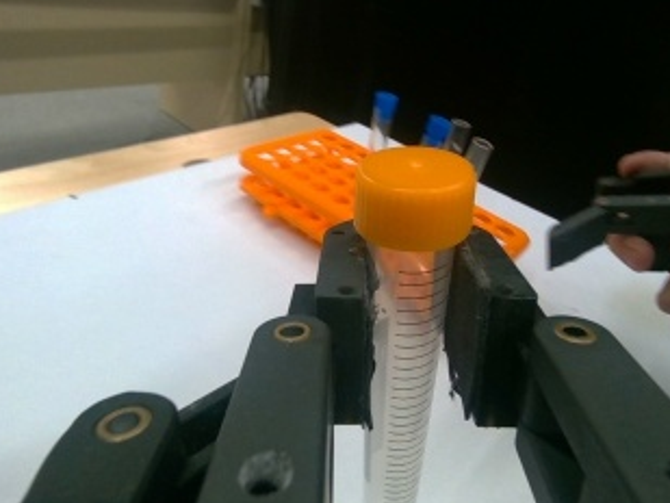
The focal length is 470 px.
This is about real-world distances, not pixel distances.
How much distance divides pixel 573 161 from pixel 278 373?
1.12 meters

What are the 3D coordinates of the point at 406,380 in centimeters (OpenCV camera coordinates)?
(1.6, 2.8, 10.1)

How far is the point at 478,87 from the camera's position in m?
1.14

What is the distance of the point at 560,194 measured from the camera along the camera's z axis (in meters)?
1.06

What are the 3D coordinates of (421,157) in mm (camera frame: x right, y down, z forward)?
(18, -19, 94)

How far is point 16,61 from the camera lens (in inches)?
52.48

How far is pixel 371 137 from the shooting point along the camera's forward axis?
39.6cm

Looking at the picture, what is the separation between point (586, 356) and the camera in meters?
0.07

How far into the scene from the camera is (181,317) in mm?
317

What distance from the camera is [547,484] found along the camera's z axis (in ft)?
0.22

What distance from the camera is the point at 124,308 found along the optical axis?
315 mm

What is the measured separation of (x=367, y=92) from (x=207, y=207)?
3.578 ft

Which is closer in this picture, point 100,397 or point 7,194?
point 100,397

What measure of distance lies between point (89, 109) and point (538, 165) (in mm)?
1913

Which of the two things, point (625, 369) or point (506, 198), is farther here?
point (506, 198)

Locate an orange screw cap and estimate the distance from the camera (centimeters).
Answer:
(415, 204), 8.4 centimeters

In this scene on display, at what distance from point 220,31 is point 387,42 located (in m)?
0.72

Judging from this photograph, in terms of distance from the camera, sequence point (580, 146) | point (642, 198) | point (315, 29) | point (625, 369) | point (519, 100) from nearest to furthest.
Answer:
1. point (625, 369)
2. point (642, 198)
3. point (580, 146)
4. point (519, 100)
5. point (315, 29)
